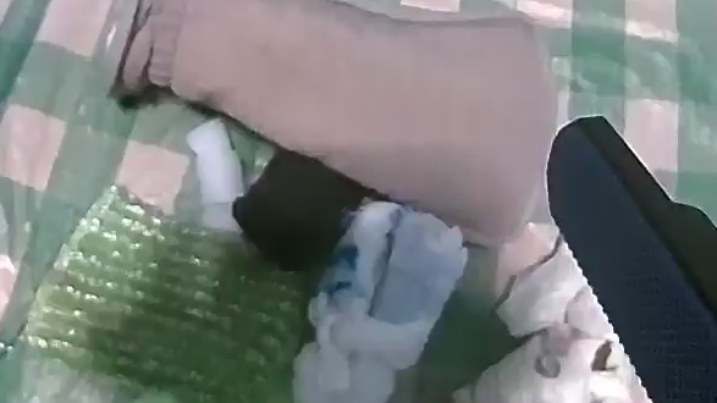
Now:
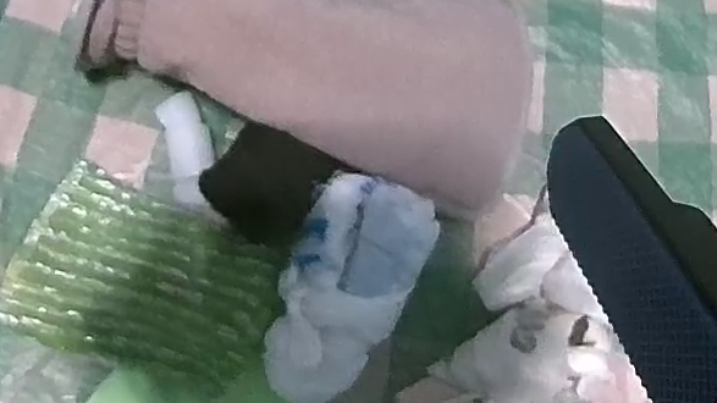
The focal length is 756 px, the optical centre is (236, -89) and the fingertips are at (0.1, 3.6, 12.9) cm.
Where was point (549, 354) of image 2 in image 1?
[571, 378]
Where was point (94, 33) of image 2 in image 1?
[129, 61]
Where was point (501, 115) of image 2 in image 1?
[525, 144]
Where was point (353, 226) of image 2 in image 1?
[383, 254]
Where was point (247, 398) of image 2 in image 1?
out of view
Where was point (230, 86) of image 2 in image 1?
[261, 114]
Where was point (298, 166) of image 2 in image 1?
[328, 194]
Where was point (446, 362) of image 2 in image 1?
[471, 387]
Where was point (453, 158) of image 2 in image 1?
[479, 186]
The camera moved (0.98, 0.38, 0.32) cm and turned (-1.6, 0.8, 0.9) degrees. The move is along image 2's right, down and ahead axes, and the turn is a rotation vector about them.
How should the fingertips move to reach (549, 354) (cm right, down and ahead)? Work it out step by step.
In image 1: (571, 378)
Lens distortion: too large to triangulate
Depth ≈ 22.1 cm
Right of the camera ≈ 11.3 cm
Down from the camera ≈ 16.0 cm
Offset = (right, down, depth) - fingertips = (11.3, 16.0, 22.1) - (0.1, 3.6, 12.9) = (11.2, 12.4, 9.2) cm
If I closed now, would that point be between the fingertips? no
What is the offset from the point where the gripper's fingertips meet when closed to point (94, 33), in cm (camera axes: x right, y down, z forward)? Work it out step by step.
In image 1: (129, 61)
Lens distortion: small
With the camera's turn undone = (129, 61) rotated by (1.6, -0.8, -0.9) degrees = (121, 41)
Parallax in x = 121 - 94 = 27 px
Pixels from centre = 121 - 236 = -115 px
Depth = (focal length * move right - pixels from centre * move ahead) / parallax = (756 * 0.98 - (-115) * 0.32) / 27 = (740.88 - (-36.8)) / 27 = 777.68 / 27 = 28.8 cm
Right of the camera ≈ -5.5 cm
Down from the camera ≈ 4.8 cm
Offset = (right, down, depth) - fingertips = (-5.5, 4.8, 28.8) - (0.1, 3.6, 12.9) = (-5.6, 1.2, 15.9) cm
If I closed now, would that point be between the fingertips? no
